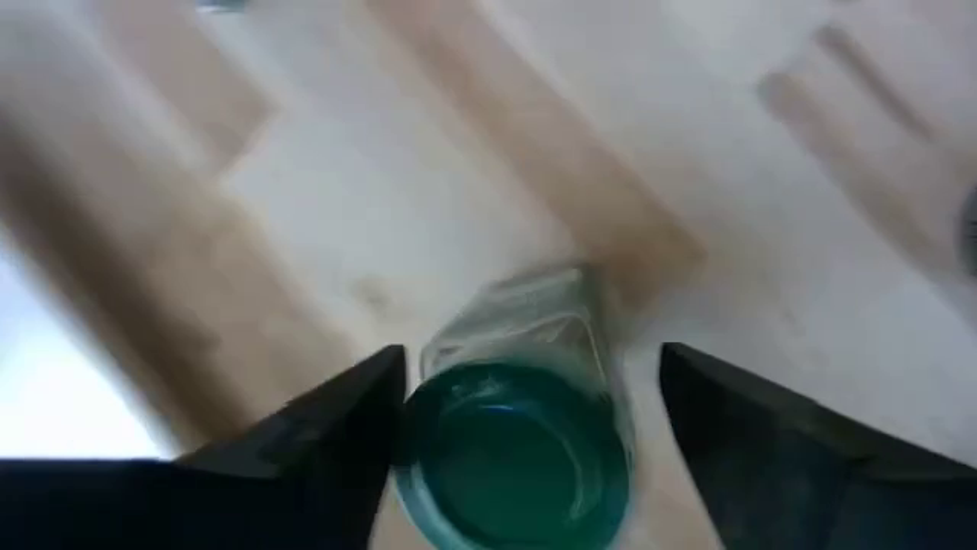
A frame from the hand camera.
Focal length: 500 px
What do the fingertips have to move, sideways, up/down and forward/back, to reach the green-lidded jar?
Shift 0.2 inches left, 0.1 inches down and 1.0 inches back.
